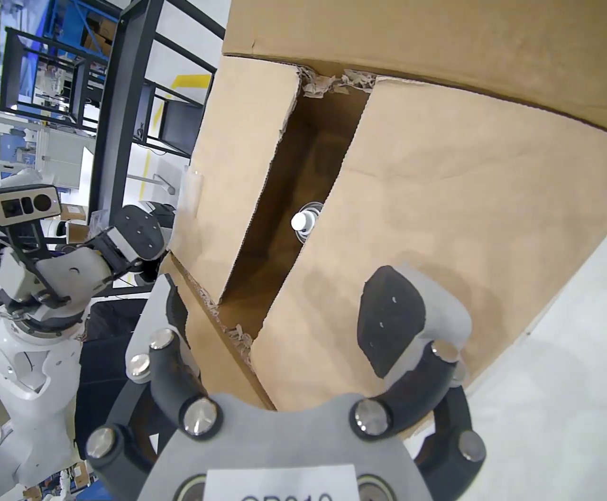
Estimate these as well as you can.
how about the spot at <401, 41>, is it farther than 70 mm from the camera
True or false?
true

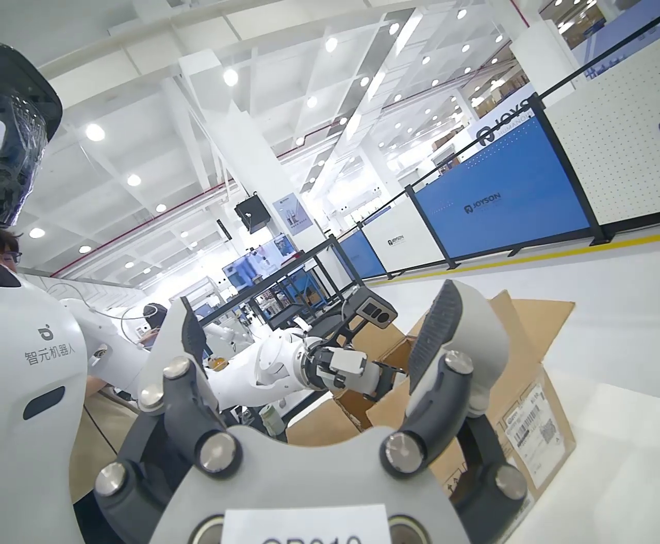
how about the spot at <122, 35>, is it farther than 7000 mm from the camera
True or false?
false

